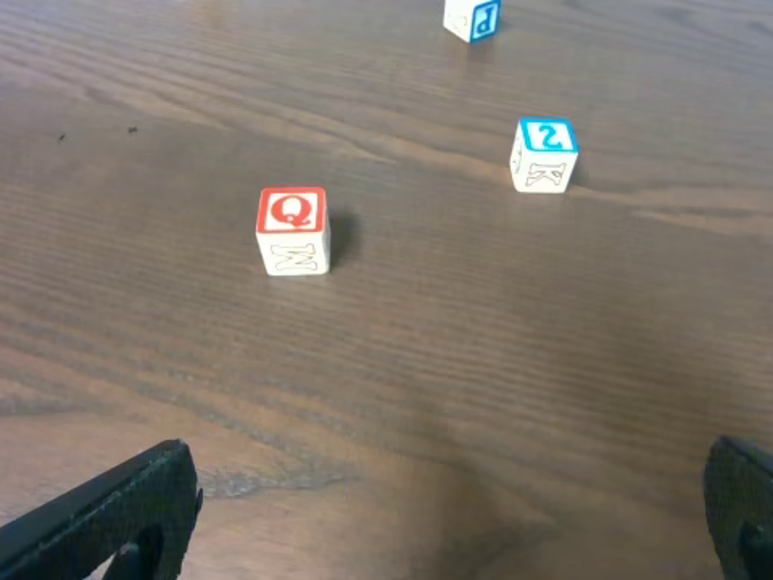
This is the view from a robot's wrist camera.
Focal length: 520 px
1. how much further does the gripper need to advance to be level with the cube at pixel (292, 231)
15.1 cm
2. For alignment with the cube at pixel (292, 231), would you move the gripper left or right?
Left
